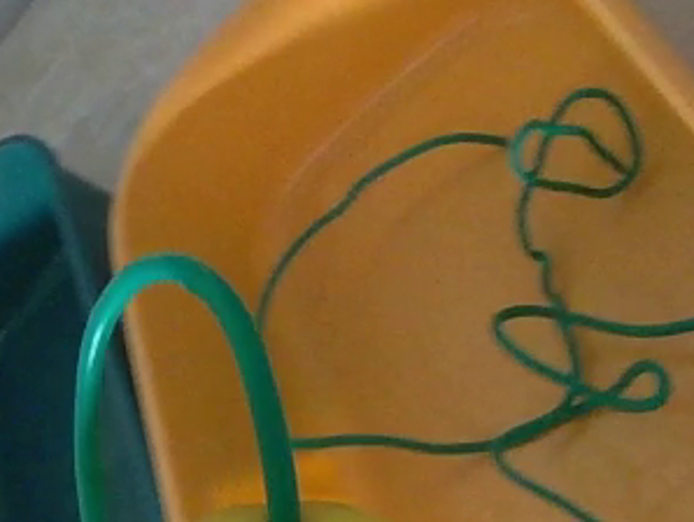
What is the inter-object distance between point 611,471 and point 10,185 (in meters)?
0.269

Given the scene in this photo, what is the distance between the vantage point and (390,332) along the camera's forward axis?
0.291m

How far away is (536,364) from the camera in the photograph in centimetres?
25.1

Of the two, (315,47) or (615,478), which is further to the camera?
(315,47)

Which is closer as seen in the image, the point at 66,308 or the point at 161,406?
the point at 161,406

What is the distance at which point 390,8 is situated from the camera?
0.296 meters

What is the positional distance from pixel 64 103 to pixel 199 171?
7.76 inches

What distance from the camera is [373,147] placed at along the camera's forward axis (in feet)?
1.039

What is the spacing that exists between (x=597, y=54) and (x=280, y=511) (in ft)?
0.709

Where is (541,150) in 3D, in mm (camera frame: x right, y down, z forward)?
(56, -33, 271)

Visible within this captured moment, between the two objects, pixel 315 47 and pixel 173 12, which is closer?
pixel 315 47

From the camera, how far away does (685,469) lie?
0.738ft

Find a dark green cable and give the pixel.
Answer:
[692,341]

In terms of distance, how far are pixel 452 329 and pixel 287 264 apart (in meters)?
0.075

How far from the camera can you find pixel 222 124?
12.24 inches

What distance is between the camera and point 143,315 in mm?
273

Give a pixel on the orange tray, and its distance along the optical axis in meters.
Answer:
(413, 61), 0.312 meters

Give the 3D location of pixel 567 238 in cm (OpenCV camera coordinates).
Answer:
(6.1, -0.7, 26.1)

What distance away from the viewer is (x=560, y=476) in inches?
9.58
